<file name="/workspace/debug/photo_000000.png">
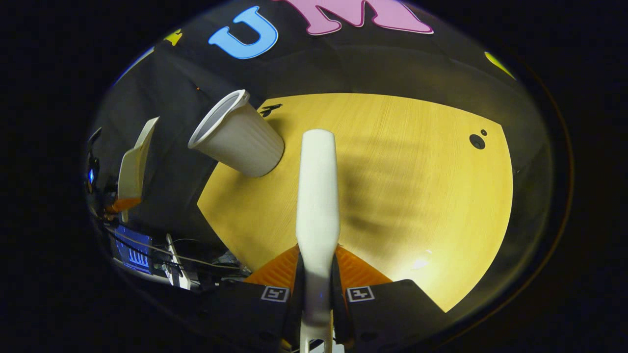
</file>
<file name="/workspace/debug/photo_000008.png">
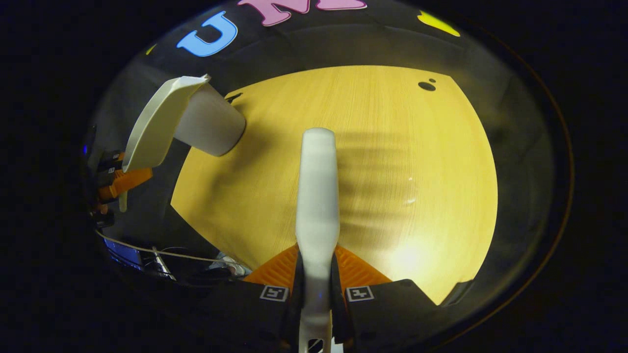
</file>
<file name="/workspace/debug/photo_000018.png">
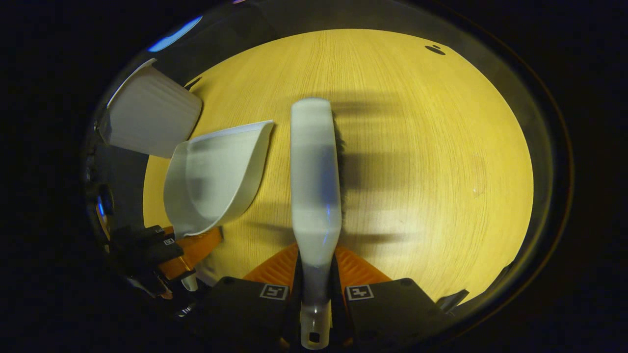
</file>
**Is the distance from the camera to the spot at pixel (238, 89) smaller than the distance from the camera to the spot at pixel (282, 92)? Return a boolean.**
false

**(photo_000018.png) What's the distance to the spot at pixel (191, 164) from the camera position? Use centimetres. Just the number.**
22.4

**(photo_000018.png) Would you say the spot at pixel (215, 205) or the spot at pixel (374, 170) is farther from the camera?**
spot at pixel (215, 205)

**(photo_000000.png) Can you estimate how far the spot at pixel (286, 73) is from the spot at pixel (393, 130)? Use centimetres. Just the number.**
43.8

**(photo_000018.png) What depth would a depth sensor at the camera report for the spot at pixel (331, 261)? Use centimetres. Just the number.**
11.4

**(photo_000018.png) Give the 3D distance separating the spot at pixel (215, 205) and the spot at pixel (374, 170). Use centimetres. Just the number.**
22.2

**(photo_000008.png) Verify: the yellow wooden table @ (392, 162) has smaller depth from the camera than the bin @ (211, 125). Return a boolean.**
true

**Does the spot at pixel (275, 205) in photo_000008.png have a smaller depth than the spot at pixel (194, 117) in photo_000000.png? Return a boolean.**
true

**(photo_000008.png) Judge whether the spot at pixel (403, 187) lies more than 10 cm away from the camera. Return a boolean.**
true

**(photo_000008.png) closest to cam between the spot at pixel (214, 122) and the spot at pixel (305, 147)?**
spot at pixel (305, 147)

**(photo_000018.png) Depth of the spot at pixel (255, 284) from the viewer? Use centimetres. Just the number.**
7.1

